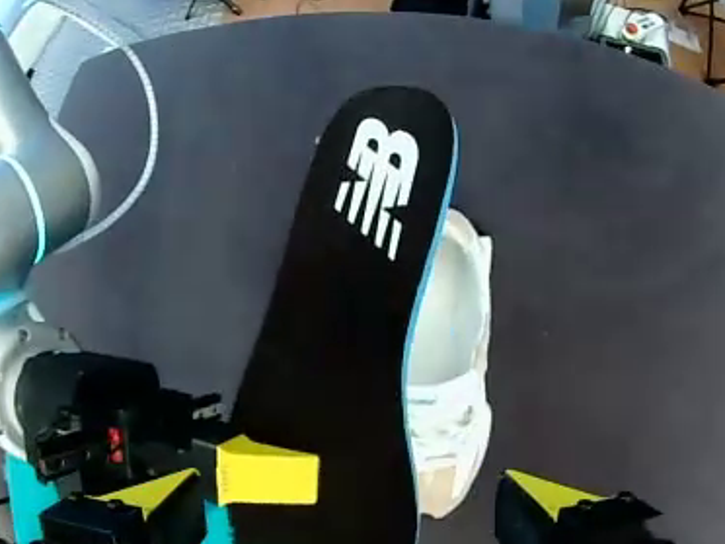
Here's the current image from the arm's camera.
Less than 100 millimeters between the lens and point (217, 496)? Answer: No.
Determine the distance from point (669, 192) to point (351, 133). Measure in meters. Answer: About 0.39 meters.
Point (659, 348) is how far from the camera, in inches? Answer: About 14 inches.
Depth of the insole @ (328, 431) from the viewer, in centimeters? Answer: About 15 centimeters.
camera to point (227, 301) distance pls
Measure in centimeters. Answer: About 48 centimeters.
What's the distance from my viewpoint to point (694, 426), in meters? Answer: About 0.32 meters.
